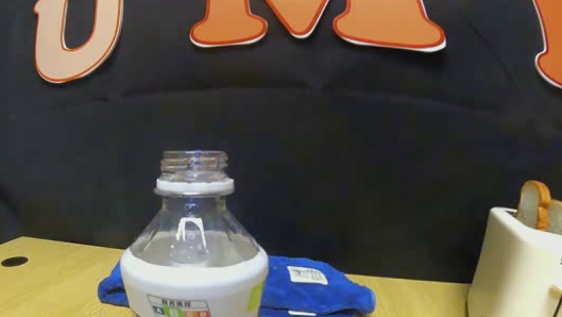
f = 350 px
I want to know how far point <165, 102> is from the camera.
A) 0.54 meters
B) 0.29 meters
A
Distance of point <18, 80> from the lens?
A) 0.91 meters
B) 2.19 meters
C) 1.41 meters
D) 0.58 meters
D
In this image, is point <189, 13> over 1 meter away from the camera?
A) No
B) Yes
A
Straight-line distance, point <288, 234> to point <313, 252>?
A) 0.10 meters
B) 0.05 meters
B
